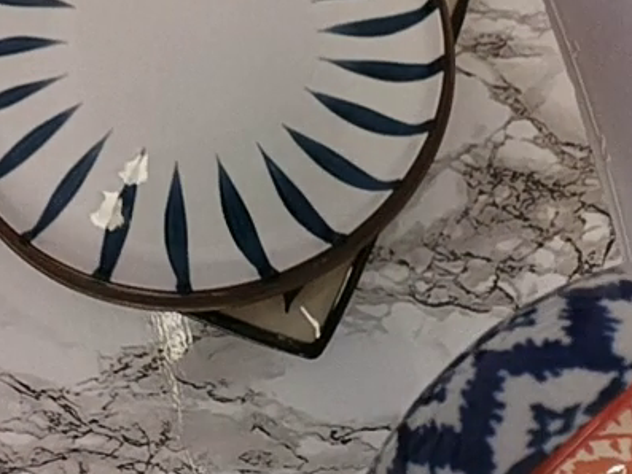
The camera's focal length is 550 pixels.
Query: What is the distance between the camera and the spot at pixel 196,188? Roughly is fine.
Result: It's roughly 20 cm from the lens.
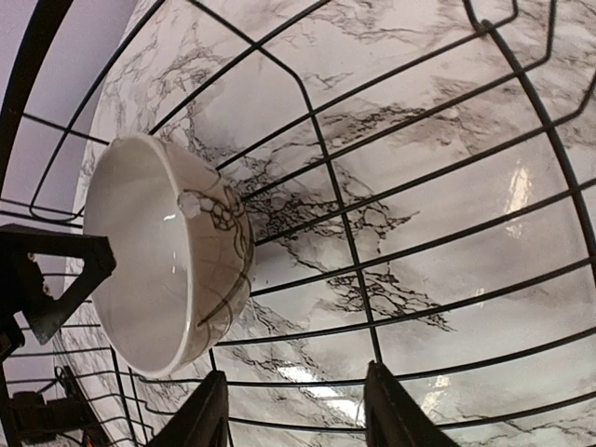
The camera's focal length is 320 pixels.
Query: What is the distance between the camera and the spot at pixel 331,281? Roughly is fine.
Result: It's roughly 17 cm from the lens.
